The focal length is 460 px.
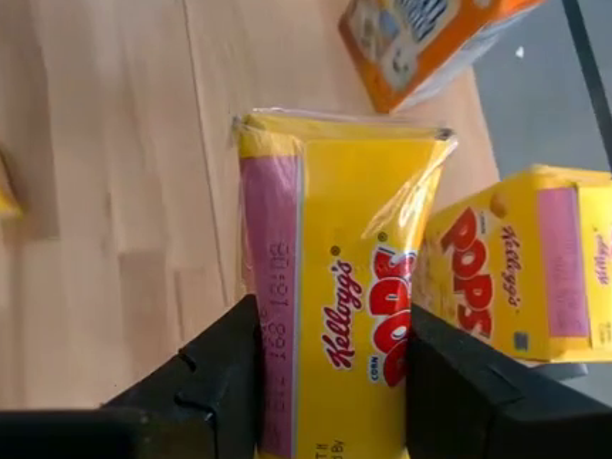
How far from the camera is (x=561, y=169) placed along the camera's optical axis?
0.185m

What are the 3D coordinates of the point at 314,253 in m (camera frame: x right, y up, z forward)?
(0.001, -0.004, 0.079)

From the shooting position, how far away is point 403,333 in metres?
0.084

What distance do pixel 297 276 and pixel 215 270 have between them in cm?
33.9

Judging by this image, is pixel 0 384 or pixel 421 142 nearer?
pixel 421 142

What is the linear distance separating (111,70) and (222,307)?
24.2cm

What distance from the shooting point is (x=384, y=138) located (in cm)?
8.3

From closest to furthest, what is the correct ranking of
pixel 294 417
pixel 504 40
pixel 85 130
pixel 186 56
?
1. pixel 294 417
2. pixel 85 130
3. pixel 186 56
4. pixel 504 40

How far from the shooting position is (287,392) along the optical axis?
8.0cm

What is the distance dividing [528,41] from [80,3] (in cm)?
171.2

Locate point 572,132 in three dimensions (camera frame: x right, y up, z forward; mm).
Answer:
(948, 343, 1678)

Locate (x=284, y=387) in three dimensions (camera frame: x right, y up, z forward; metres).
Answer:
(-0.004, -0.028, 0.080)

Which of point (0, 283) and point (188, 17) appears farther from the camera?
point (188, 17)

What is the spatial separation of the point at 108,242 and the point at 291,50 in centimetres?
22.3

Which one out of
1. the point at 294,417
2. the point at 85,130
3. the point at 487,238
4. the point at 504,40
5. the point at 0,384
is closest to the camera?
the point at 294,417

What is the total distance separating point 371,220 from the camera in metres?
0.080

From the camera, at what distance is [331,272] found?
0.079 meters

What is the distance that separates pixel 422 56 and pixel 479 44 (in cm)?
2.9

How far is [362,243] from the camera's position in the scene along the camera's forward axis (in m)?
0.080

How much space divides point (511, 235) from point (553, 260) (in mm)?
21

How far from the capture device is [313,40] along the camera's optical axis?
1.008 ft

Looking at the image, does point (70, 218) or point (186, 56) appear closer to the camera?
point (70, 218)

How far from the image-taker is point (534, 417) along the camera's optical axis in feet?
0.182
